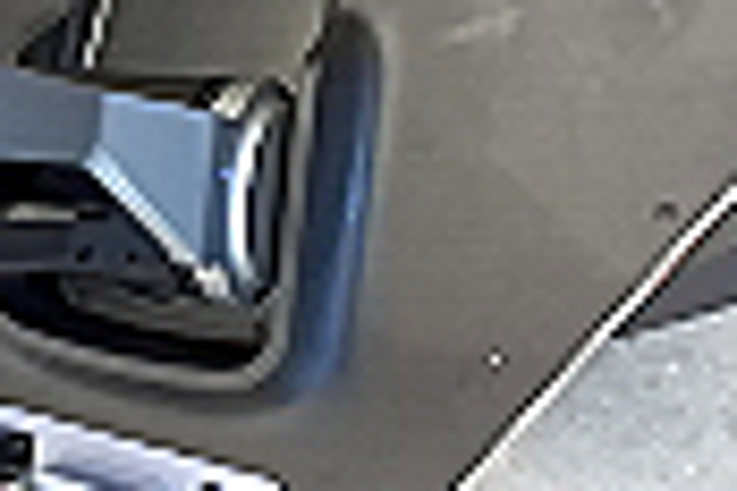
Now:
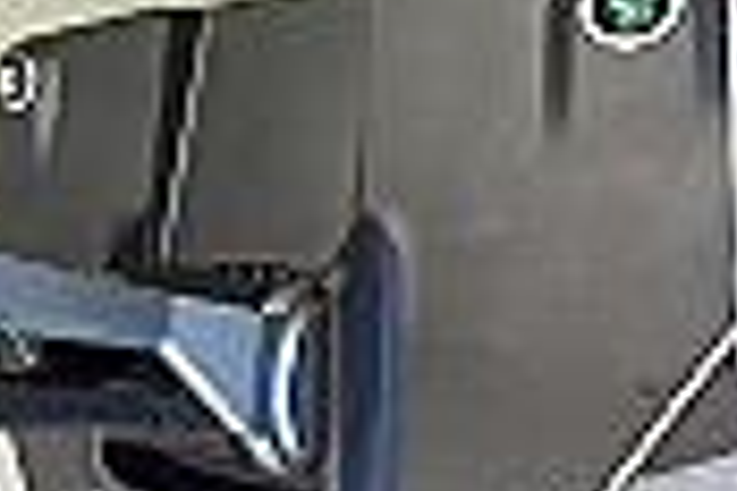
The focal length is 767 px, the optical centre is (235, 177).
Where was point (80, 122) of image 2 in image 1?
out of view
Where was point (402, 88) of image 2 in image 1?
out of view
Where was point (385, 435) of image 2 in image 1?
[348, 263]
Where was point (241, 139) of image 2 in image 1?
out of view
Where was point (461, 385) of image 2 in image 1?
[445, 206]
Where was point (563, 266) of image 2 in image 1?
[578, 73]
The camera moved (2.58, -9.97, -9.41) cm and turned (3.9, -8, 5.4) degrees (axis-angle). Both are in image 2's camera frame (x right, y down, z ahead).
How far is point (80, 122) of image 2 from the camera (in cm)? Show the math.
Match in image 1: out of view, so can't triangulate
Depth by eye ≈ 70.7 cm
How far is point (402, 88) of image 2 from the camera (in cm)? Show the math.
Match in image 1: out of view, so can't triangulate
Depth by eye ≈ 53.6 cm
